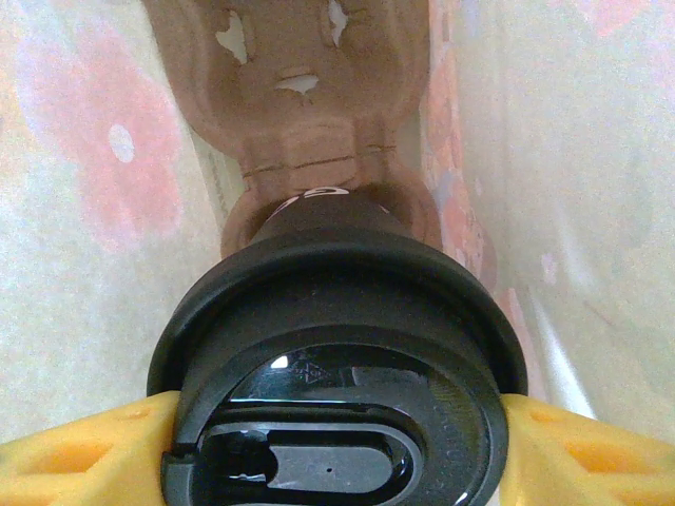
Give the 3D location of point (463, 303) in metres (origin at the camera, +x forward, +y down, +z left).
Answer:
(0.087, 0.010, -0.026)

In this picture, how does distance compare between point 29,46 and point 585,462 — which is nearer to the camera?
point 585,462

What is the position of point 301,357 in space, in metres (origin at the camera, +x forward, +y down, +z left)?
(0.073, 0.018, 0.006)

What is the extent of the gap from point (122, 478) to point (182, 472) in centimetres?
1.4

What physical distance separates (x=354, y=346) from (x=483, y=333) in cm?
3.3

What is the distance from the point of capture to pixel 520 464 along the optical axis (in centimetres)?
7.7

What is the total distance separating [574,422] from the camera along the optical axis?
0.076 m

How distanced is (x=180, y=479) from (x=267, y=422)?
0.84 inches

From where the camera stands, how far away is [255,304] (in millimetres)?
80

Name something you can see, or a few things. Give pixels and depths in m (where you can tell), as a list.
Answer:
- paper bag [95,158]
- takeout coffee [338,316]: 0.072 m
- brown cardboard cup carrier [306,95]

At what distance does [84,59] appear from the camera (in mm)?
115

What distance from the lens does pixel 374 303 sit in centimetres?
7.6

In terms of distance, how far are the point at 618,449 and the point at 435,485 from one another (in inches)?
1.37

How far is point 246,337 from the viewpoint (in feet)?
0.240

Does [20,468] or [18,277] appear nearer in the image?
[20,468]

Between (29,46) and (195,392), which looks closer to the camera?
(195,392)

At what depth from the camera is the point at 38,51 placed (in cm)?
10.1

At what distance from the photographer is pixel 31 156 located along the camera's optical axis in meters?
0.097
